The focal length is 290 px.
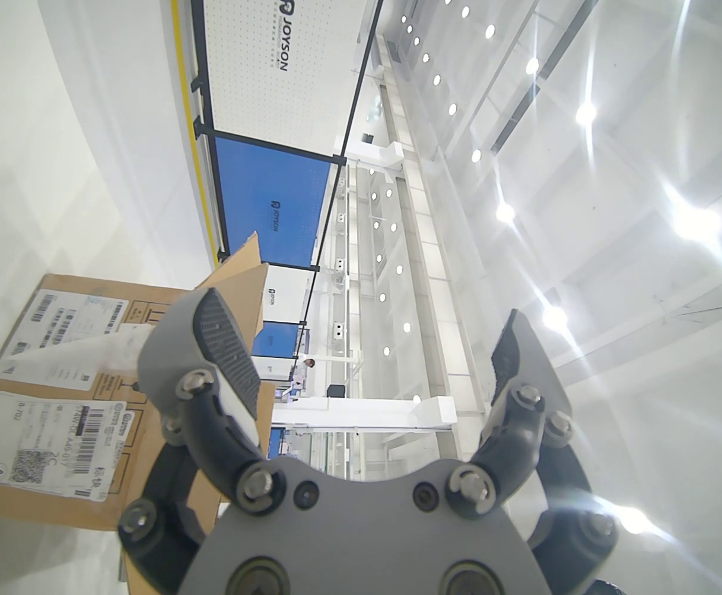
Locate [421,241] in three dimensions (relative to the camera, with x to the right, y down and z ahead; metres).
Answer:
(1.395, -1.290, 6.489)

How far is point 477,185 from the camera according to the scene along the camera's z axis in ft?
18.801

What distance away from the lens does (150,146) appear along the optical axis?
61.90 inches

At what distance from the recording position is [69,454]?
0.734 feet

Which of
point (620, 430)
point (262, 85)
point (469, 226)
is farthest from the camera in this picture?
point (469, 226)

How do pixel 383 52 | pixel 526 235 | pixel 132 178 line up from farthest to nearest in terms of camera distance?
1. pixel 383 52
2. pixel 526 235
3. pixel 132 178

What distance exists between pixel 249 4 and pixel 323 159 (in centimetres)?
105.4

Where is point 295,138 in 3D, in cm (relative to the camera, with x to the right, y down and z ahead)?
(-52.5, -126.9, 222.3)

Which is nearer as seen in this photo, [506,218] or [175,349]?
[175,349]

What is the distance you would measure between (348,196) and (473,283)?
464.9cm

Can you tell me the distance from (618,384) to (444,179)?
5117 mm

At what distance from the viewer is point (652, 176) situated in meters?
3.059

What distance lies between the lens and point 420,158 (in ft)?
23.720

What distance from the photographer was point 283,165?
238.7 cm

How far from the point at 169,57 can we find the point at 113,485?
87.71 inches

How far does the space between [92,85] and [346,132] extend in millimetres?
1588

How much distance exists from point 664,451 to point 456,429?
9.617 feet

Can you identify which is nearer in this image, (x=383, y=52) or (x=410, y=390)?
(x=410, y=390)

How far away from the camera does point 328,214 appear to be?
111.93 inches

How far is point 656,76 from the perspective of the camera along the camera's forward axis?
2.851 m

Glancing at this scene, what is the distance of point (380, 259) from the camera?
8.074 metres

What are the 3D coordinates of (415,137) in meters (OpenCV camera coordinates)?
(1.452, -4.293, 7.441)

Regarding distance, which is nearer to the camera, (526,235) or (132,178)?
(132,178)
